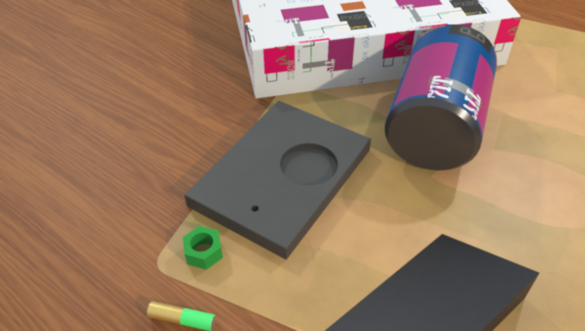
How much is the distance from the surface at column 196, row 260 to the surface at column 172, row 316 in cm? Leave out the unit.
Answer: 4.3
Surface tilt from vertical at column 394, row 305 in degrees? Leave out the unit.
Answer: 66
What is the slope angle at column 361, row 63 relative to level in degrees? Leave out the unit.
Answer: 90
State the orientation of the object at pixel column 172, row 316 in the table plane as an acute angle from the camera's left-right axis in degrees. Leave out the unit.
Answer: 14
